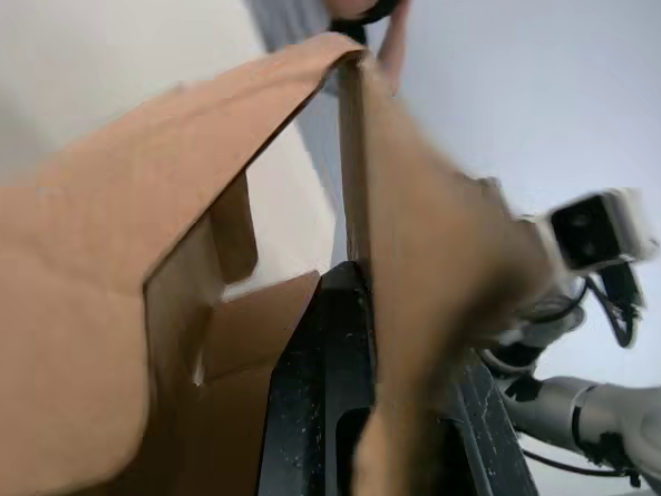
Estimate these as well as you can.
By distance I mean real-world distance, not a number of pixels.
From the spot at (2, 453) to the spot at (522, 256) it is 91 mm.
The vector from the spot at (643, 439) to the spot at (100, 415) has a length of 372 mm.
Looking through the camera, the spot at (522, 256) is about 72 mm away.
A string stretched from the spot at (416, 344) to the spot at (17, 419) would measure 66 mm.
